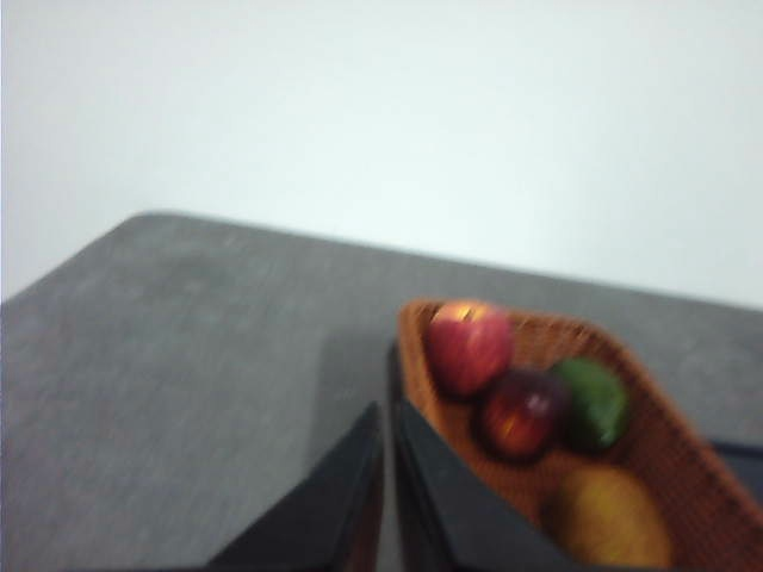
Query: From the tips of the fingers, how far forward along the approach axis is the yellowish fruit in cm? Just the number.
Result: 11.3
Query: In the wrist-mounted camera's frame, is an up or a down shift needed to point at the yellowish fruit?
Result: down
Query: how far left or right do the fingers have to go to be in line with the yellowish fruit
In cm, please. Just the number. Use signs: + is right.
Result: 10.9
